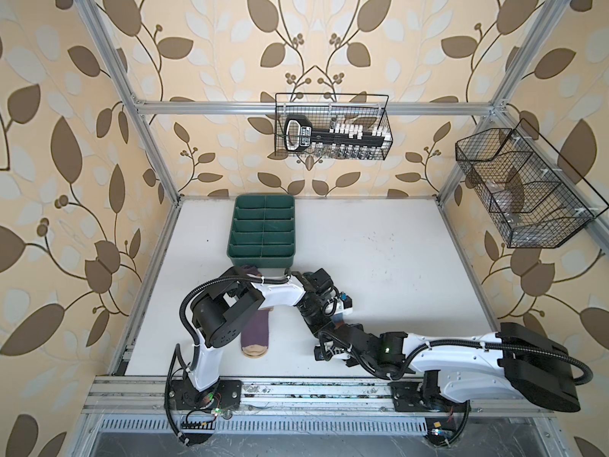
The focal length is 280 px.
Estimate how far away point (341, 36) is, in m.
0.790
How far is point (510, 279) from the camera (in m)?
0.884
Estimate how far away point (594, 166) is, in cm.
64.0
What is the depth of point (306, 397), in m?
0.758
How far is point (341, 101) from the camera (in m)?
0.929
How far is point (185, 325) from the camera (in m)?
0.506
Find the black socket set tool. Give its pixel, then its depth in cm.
(300, 135), 85.2 cm
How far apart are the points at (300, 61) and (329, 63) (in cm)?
8.9
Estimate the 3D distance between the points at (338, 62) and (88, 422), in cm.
120.1
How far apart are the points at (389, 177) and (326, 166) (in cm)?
27.7
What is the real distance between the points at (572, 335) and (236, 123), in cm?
112.5
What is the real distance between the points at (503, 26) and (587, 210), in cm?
53.8
